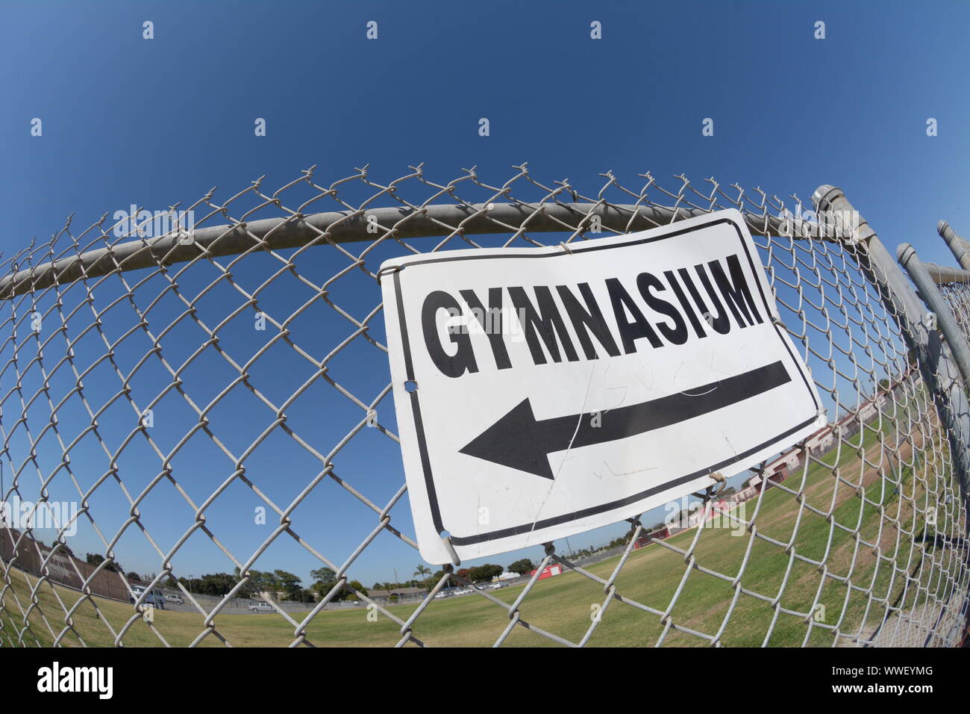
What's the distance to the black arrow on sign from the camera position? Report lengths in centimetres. 60 centimetres.
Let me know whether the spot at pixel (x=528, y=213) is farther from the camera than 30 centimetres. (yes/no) Yes.
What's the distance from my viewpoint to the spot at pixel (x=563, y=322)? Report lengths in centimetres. 62 centimetres.
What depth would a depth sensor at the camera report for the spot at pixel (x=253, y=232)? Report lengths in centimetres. 64 centimetres.
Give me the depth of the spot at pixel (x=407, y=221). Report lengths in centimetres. 64 centimetres.
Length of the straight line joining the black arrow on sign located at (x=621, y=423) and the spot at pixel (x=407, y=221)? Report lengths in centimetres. 35 centimetres.
